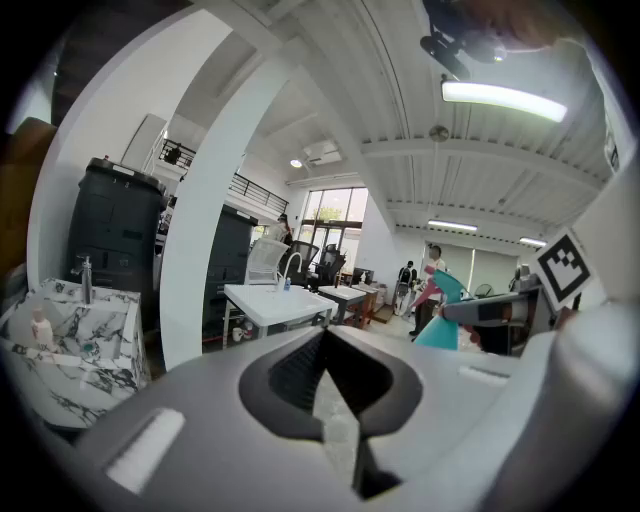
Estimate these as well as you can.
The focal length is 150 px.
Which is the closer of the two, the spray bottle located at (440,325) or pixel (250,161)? The spray bottle located at (440,325) sits closer.
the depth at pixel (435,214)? Close to 3.15 m.
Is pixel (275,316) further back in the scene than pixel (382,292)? Nope.
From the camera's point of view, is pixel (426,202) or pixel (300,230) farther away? Pixel (300,230), it's more distant.
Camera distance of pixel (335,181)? About 6.32 m.
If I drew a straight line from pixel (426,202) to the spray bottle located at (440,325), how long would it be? About 3.83 m.
